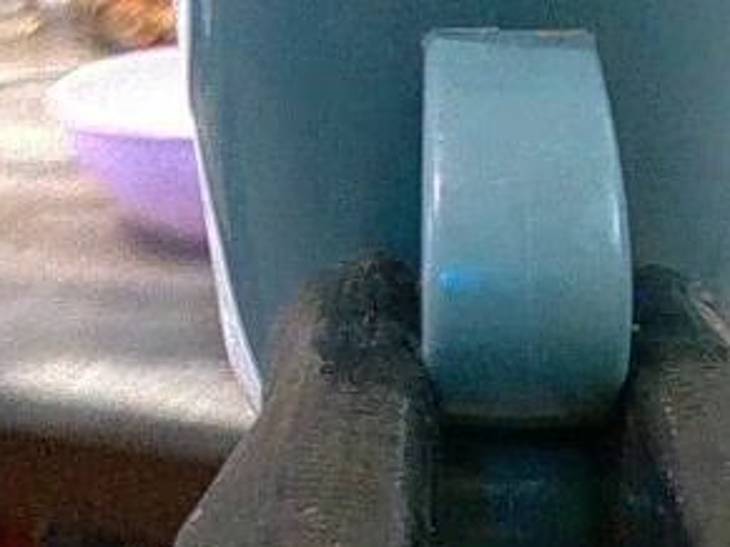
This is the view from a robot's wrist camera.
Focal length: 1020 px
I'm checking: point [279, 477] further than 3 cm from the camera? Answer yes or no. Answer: Yes.
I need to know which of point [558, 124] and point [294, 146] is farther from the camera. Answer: Point [294, 146].
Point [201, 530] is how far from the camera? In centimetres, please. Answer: 6.2 cm.
